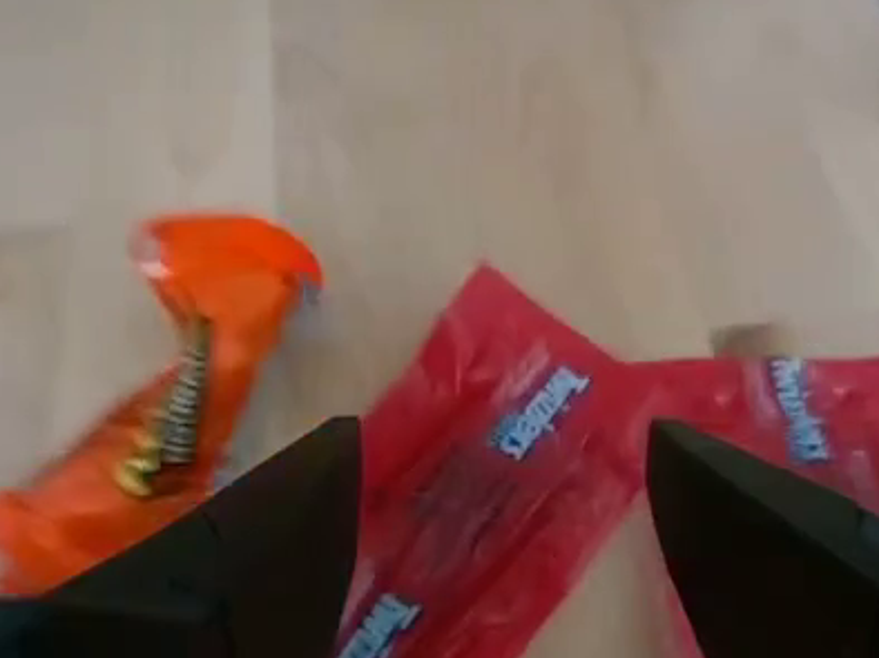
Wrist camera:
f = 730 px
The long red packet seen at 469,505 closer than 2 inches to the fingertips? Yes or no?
Yes.
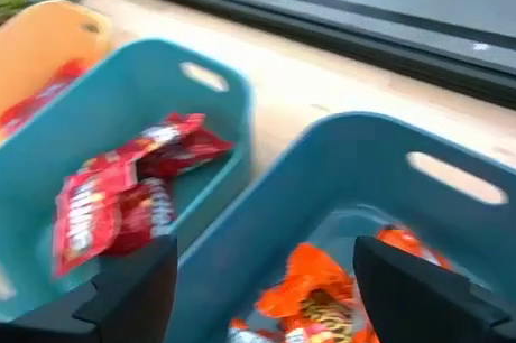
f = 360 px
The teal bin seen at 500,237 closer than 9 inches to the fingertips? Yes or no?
Yes.
